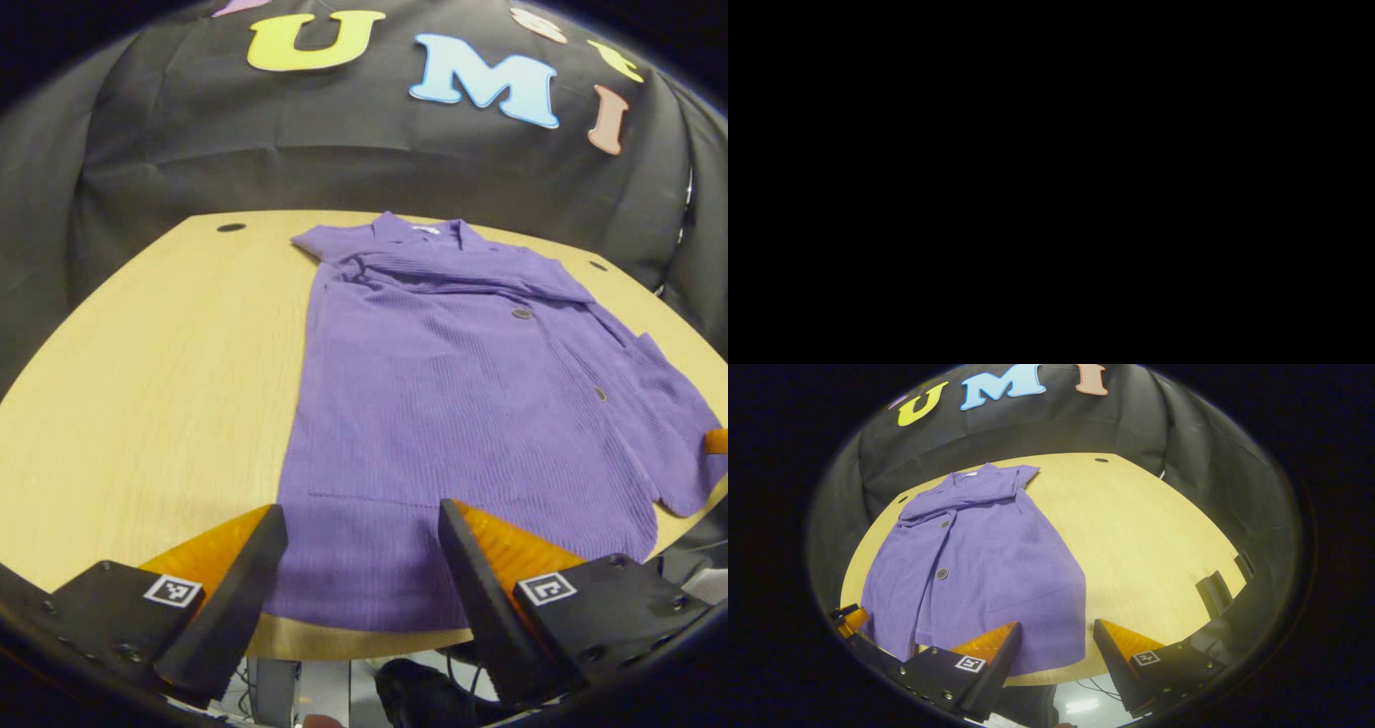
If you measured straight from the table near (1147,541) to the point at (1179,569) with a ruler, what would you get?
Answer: 75 mm
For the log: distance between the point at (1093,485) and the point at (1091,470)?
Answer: 136 mm
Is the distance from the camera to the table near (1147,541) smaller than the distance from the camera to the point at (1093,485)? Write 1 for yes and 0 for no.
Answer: 1
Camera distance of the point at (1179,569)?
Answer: 189 mm
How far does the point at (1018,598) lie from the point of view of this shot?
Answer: 166 mm
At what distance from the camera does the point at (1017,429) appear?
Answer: 480 mm
